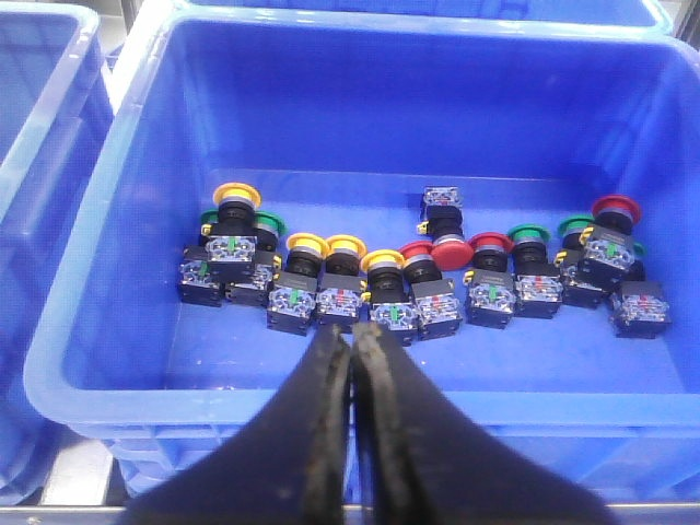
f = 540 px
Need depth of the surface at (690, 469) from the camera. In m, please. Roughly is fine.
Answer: 0.31 m
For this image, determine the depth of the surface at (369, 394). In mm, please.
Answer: 92 mm
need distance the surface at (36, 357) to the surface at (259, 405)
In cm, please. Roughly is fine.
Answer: 10 cm
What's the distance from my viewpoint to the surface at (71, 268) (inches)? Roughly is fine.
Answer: 10 in
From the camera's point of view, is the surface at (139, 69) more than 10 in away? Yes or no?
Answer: Yes
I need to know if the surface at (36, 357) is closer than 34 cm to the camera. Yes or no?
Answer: Yes
